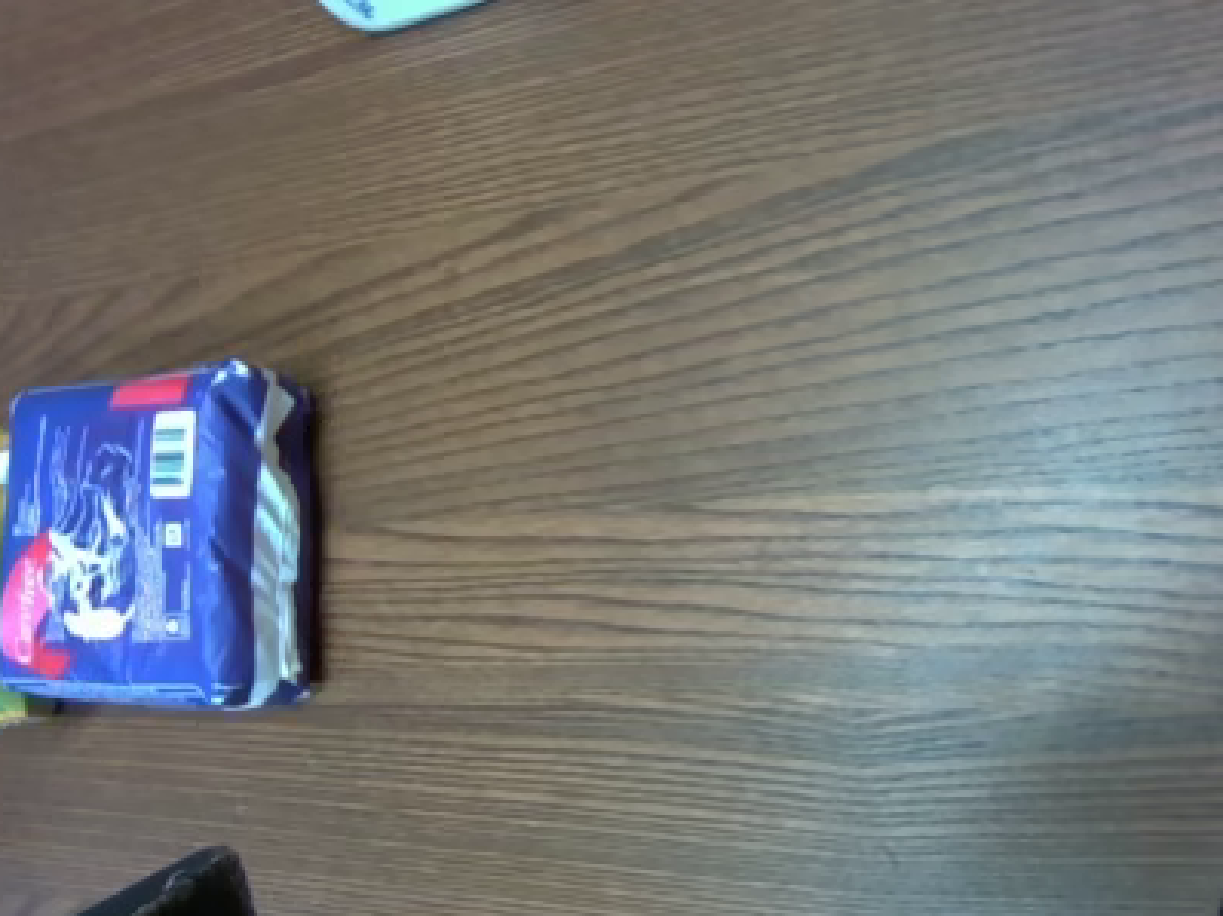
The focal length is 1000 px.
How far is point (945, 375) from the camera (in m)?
0.334
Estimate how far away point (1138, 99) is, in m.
0.318
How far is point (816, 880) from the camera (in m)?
0.337
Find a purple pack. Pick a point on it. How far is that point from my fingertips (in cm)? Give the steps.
Where the fingertips would meet: at (727, 905), depth ≈ 9.5 cm
Purple pack: at (157, 595), depth ≈ 37.5 cm
Forward = object depth - fingertip depth = 37.5 - 9.5 = 28.0 cm
Right of the fingertips ≈ -21.7 cm
Down from the fingertips ≈ -1.4 cm
Total distance = sqrt(forward^2 + right^2 + down^2) = sqrt(28.0^2 + (-21.7)^2 + (-1.4)^2) = 35.5 cm
